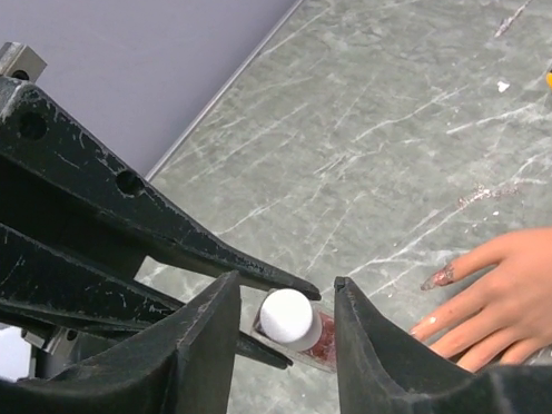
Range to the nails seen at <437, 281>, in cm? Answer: 38.5 cm
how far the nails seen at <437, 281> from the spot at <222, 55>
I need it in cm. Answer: 48.5 cm
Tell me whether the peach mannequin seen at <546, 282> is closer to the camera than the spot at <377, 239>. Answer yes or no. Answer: Yes
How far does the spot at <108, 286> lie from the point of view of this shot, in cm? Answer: 15.2 cm
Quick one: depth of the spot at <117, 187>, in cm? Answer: 15.5 cm
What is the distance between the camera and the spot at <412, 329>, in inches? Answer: 14.9 in
